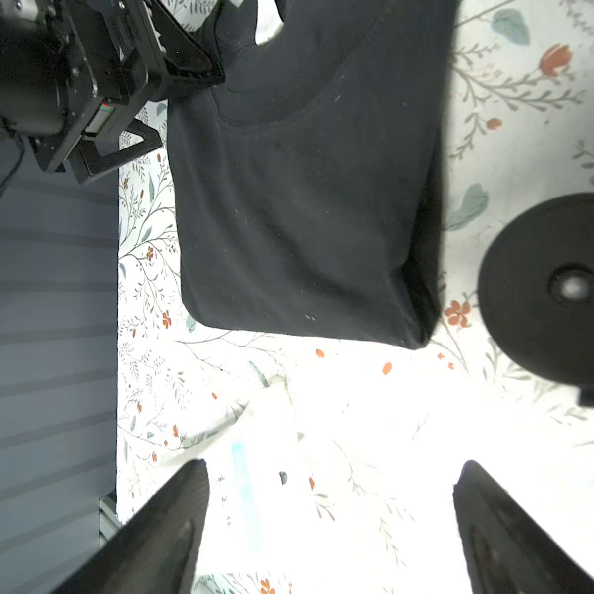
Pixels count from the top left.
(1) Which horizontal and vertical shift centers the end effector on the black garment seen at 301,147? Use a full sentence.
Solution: The alignment correction needed for the black garment seen at 301,147 in the tool frame is 0.02 metres left and 0.07 metres up.
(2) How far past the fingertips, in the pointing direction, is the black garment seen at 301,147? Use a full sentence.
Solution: In the gripper's forward direction, the gap from the tips to the black garment seen at 301,147 measures 0.16 metres.
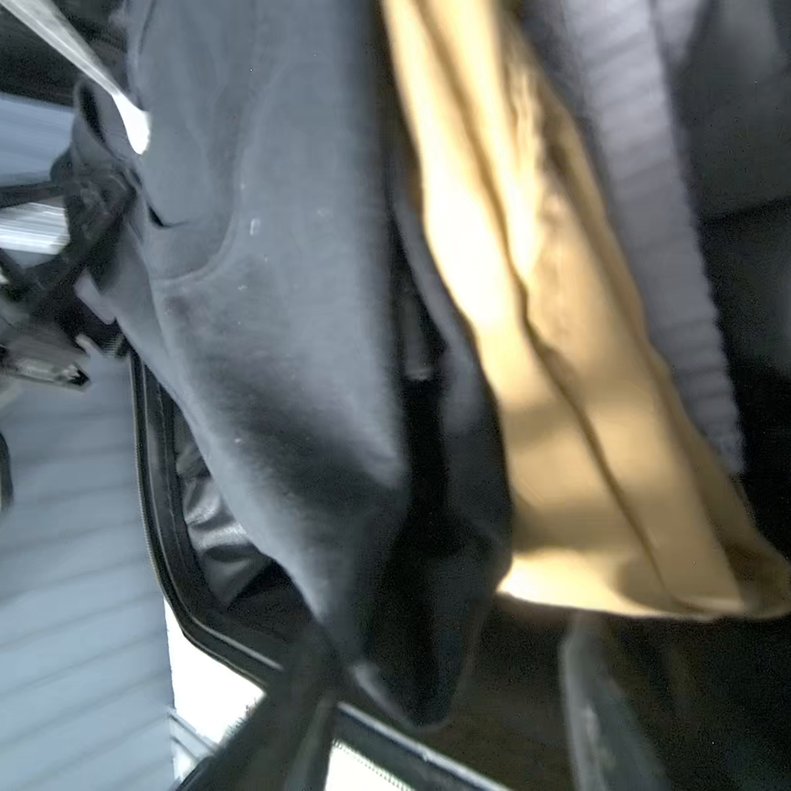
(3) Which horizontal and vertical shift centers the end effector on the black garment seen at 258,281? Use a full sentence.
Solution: The alignment correction needed for the black garment seen at 258,281 in the tool frame is 0.05 metres left and 0.06 metres up.
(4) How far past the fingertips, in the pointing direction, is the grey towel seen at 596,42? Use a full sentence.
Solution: In the gripper's forward direction, the gap from the tips to the grey towel seen at 596,42 measures 0.07 metres.
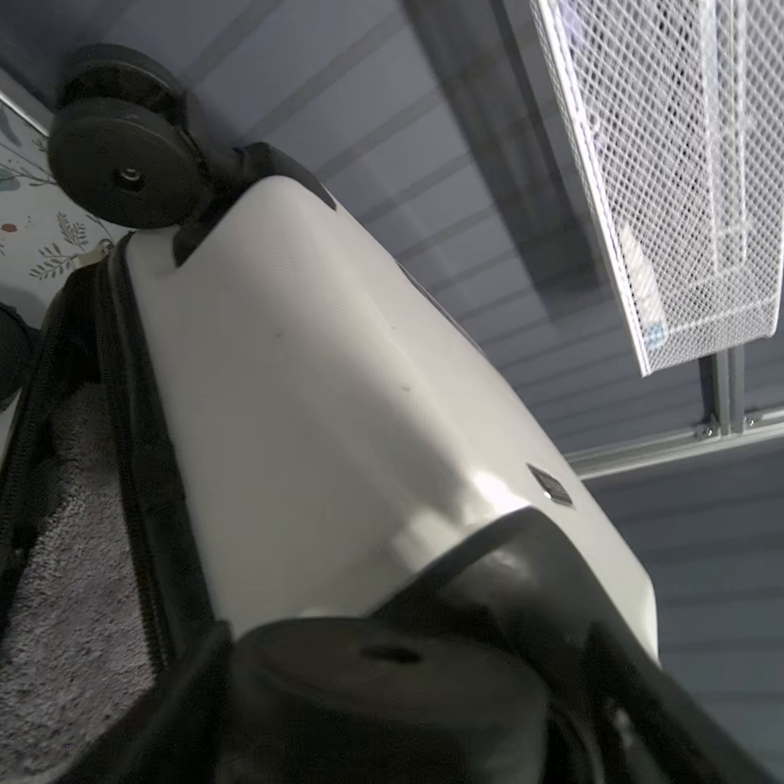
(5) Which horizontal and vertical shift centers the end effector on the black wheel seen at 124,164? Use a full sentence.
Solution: The alignment correction needed for the black wheel seen at 124,164 in the tool frame is 0.12 metres left and 0.08 metres up.
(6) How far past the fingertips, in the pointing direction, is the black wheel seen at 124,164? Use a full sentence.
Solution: In the gripper's forward direction, the gap from the tips to the black wheel seen at 124,164 measures 0.15 metres.
